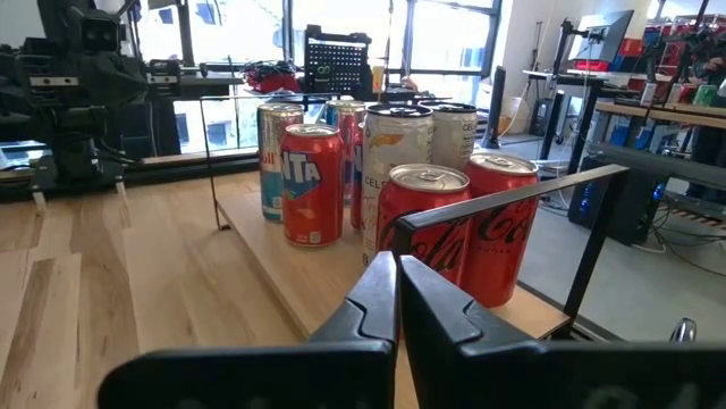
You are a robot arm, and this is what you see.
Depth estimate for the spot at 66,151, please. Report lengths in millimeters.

The spot at 66,151 sits about 576 mm away.

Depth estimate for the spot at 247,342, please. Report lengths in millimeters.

The spot at 247,342 sits about 329 mm away.

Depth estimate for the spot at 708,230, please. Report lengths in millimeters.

The spot at 708,230 sits about 2767 mm away.

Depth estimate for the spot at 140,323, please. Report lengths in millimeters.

The spot at 140,323 sits about 341 mm away.

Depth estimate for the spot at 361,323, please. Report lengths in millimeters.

The spot at 361,323 sits about 64 mm away.

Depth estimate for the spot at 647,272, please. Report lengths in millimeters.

The spot at 647,272 sits about 2151 mm away.

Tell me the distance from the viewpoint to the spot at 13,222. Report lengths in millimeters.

502 mm.

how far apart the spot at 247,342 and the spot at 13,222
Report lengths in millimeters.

Somewhere around 432 mm.

